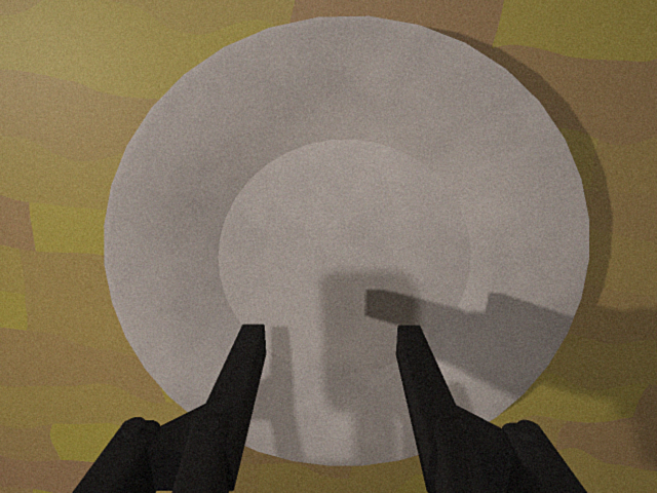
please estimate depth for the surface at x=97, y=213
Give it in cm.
18 cm, roughly.
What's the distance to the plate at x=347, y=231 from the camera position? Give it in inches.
The plate at x=347, y=231 sits about 7 in away.
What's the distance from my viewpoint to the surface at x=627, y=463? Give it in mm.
Roughly 218 mm from the viewpoint.
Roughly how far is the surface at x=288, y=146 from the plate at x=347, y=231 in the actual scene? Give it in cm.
Around 4 cm.
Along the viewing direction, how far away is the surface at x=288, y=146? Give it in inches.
It's 6 in away.
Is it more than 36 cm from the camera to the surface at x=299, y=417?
No
